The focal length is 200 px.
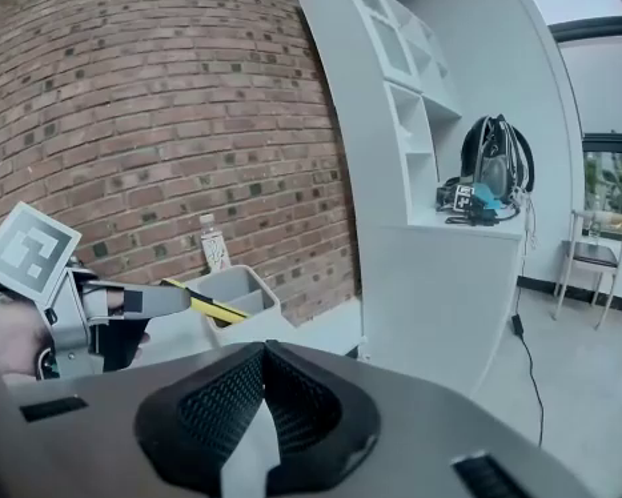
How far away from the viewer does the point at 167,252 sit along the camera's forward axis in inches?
20.04

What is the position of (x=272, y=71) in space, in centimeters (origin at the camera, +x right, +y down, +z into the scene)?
(-11.7, -69.4, 62.1)

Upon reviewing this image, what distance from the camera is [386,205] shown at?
734 mm

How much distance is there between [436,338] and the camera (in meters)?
0.70

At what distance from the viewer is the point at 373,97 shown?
0.61 m

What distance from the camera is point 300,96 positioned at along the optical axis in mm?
711

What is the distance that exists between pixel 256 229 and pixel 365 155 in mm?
493

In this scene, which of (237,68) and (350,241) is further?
(350,241)

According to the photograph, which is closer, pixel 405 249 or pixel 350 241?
pixel 405 249

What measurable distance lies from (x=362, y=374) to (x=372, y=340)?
1062 millimetres

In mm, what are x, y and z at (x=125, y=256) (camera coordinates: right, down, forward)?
(-532, 26, 433)

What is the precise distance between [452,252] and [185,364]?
71.9 centimetres

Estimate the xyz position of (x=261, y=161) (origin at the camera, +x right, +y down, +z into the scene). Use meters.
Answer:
(-0.164, -0.307, 0.655)

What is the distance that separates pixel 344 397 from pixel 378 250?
81.1 centimetres

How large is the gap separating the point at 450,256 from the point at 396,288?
26.6cm

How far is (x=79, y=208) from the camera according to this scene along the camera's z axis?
0.33m

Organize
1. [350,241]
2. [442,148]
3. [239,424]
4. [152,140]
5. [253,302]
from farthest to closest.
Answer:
1. [442,148]
2. [350,241]
3. [152,140]
4. [253,302]
5. [239,424]

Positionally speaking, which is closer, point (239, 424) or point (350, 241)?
point (239, 424)

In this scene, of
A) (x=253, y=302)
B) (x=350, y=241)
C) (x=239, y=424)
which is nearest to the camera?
(x=239, y=424)

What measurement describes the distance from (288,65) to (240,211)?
0.65 metres

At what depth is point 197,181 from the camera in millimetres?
537

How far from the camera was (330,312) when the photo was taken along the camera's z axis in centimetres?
96.1

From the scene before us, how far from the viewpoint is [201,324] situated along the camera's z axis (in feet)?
1.03
